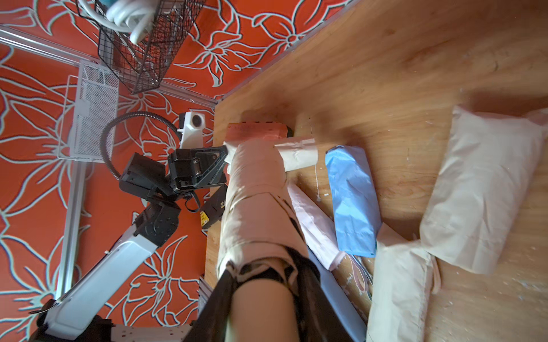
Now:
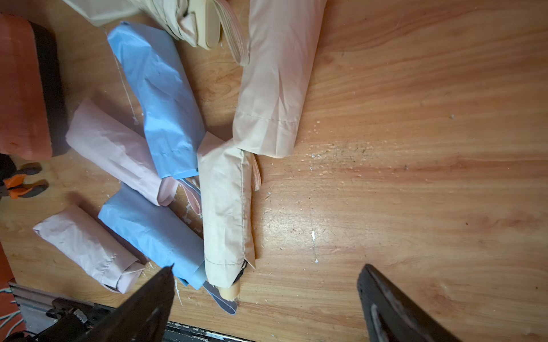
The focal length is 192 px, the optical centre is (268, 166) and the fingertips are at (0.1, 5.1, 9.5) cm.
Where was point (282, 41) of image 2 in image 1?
[489, 176]
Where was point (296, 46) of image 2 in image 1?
[507, 181]
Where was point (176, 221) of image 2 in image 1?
[339, 288]
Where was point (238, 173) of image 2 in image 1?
[421, 273]
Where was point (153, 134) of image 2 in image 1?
[342, 217]
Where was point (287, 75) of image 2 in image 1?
[494, 203]
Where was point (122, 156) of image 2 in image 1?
[311, 224]
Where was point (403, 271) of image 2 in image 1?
out of view
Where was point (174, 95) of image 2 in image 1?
[365, 193]
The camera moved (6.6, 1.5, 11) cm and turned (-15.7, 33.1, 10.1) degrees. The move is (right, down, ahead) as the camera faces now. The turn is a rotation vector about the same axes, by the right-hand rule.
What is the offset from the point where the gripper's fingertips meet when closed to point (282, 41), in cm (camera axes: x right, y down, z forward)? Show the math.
In image 1: (489, 176)
Lens distortion: small, but non-square pixels can throw off triangulation
Estimated depth: about 17.0 cm
Right of the camera: about 1.3 cm
Down from the camera: about -10.3 cm
Offset = (right, down, depth) - fingertips = (1.3, -10.3, 17.0) - (0.1, 5.1, 9.5) = (1.2, -15.4, 7.5) cm
Between the fingers? no
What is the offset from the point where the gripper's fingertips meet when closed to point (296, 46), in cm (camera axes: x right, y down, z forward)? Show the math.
In image 1: (507, 181)
Lens distortion: small, but non-square pixels can throw off triangulation
Estimated depth: about 17.4 cm
Right of the camera: about 2.6 cm
Down from the camera: about -10.2 cm
Offset = (right, down, depth) - fingertips = (2.6, -10.2, 17.4) - (0.1, 5.1, 9.5) = (2.5, -15.3, 7.9) cm
Between the fingers? no
